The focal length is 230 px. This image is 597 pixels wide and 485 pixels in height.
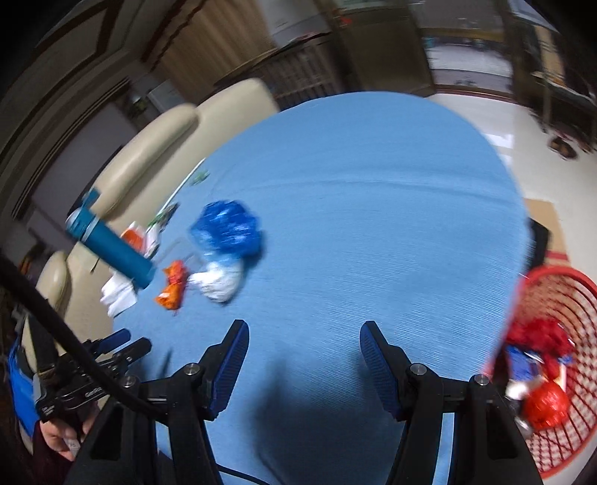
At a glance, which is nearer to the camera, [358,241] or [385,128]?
[358,241]

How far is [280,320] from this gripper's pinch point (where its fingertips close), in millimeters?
84

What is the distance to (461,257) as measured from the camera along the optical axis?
16.1 cm

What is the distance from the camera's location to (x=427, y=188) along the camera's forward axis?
8.57 inches

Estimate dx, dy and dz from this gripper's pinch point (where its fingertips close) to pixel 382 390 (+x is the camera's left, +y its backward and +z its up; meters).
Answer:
(-0.031, 0.053, -0.014)

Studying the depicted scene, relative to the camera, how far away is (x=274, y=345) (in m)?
0.196

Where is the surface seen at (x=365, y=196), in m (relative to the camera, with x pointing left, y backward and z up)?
(-0.074, -0.251, 0.077)

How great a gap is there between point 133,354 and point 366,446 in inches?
9.37

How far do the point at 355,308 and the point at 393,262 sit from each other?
0.173 feet

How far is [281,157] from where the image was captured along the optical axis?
1.336ft

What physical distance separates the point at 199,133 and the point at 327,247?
2.442ft

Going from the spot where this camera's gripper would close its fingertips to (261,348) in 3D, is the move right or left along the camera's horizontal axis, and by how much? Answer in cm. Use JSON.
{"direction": "left", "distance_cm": 3.9}

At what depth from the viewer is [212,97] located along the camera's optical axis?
0.702 metres

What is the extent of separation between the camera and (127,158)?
20.06 inches

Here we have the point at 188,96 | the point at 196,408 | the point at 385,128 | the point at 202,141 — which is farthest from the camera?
the point at 188,96

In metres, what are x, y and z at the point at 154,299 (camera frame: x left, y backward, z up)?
(0.259, -0.337, -0.065)

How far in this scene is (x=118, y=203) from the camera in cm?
53.6

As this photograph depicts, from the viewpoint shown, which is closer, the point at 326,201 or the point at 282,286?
the point at 282,286

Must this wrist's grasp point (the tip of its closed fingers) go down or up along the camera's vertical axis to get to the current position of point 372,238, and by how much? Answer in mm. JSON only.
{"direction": "up", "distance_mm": 60}

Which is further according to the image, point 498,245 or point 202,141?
point 202,141

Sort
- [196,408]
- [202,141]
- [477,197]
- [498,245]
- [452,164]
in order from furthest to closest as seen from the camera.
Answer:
[202,141] > [452,164] > [477,197] > [498,245] > [196,408]

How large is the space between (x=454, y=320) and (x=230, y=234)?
22.7cm

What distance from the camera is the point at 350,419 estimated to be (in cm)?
13.4

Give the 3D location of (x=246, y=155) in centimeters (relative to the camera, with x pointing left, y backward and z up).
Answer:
(13.5, -50.3, 26.0)

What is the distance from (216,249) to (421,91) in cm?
234.5

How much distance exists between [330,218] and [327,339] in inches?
5.41

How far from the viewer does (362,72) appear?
123.7 centimetres
